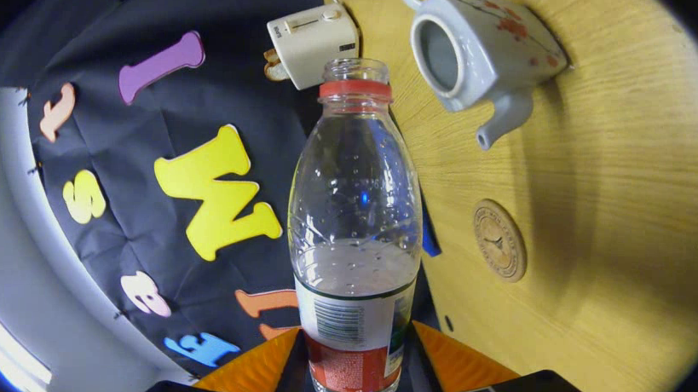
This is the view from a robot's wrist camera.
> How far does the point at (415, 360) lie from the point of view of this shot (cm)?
Roughly 9 cm.
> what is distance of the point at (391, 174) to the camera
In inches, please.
Close to 4 in.
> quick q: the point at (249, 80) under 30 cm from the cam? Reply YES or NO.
NO
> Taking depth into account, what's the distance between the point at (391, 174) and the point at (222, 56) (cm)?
It's about 70 cm.
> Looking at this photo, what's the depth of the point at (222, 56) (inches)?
It's about 22 in away.
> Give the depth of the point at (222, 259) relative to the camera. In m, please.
Estimated at 0.70 m.
